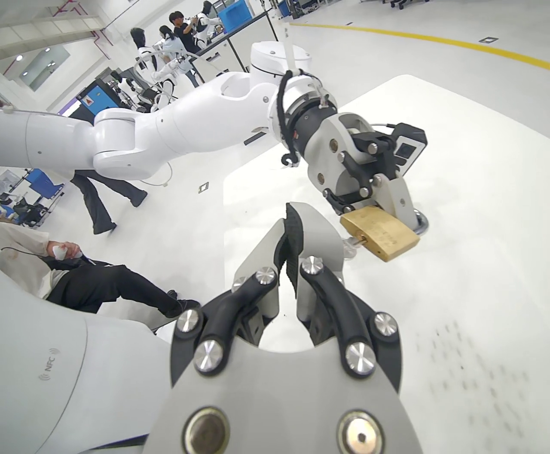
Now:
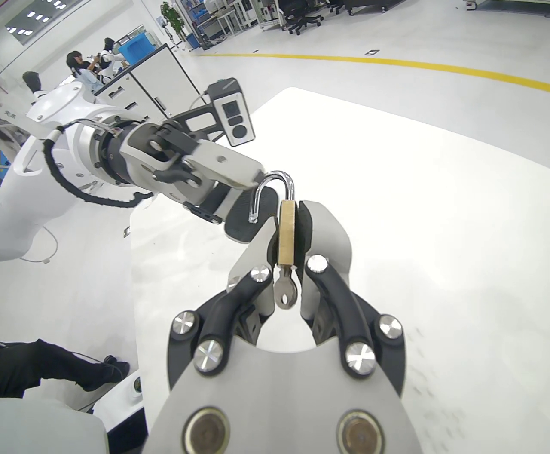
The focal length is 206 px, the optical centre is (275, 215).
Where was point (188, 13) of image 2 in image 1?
out of view
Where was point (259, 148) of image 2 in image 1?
hidden
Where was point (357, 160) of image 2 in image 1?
[487, 176]
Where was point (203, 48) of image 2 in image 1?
[293, 17]
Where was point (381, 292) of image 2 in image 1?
[494, 328]
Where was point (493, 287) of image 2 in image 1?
out of view
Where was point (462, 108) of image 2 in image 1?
out of view
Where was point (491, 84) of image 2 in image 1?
out of view
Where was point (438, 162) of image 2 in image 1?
out of view
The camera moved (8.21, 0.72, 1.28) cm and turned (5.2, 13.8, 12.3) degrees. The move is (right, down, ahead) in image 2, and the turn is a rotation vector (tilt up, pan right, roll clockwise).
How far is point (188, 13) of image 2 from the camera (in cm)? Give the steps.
Match in image 1: out of view, so can't triangulate
Depth ≈ 437.4 cm
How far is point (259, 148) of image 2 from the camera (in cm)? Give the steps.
Match in image 1: hidden, so can't triangulate
Depth ≈ 49.3 cm
